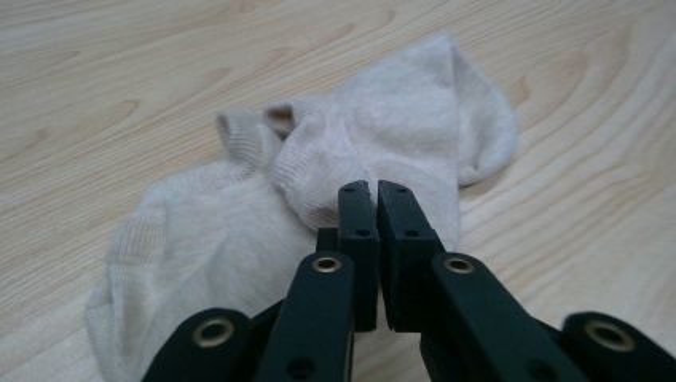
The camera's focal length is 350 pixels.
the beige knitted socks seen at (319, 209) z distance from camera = 10.1 cm
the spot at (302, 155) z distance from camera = 11.2 cm
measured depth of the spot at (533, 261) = 12.8 cm
